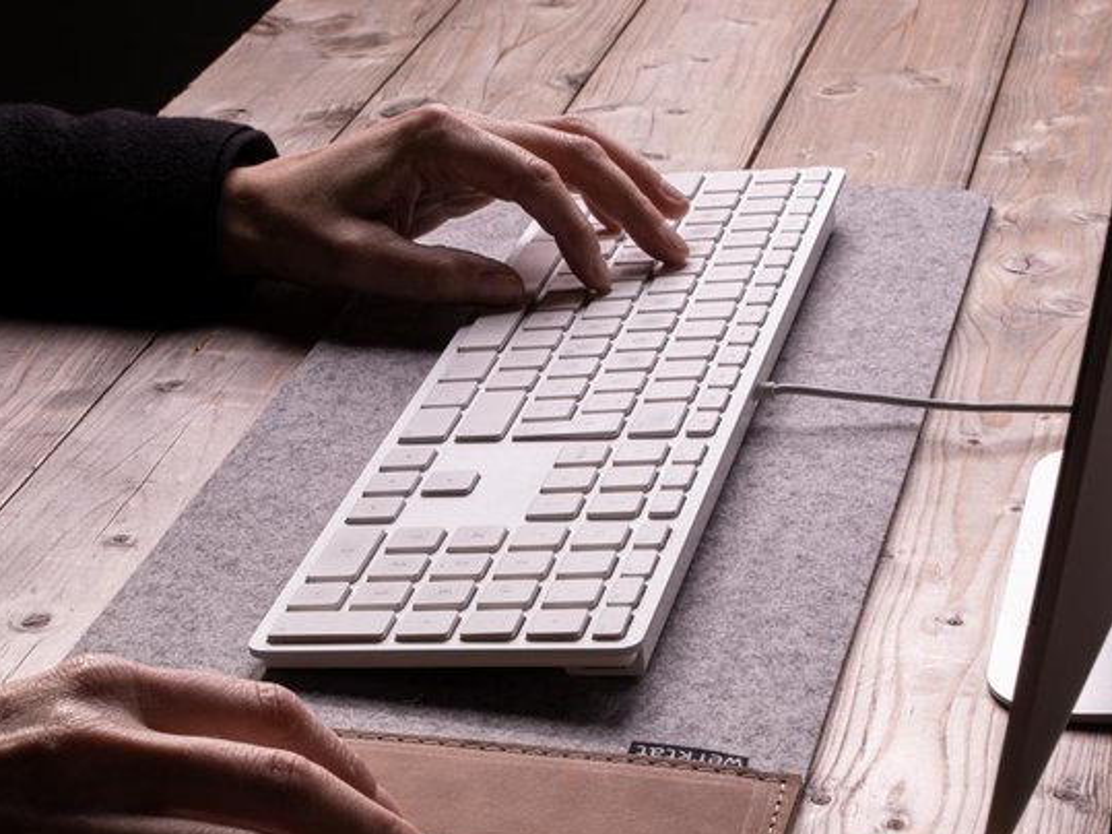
1. Camera-to-grey felt keyboard pad at [737, 572] range?
969 millimeters
2. Give me the depth of the white keyboard.
1009 millimeters
3. How far away does the thin cable sit from the point where this was shot?
1047 millimeters
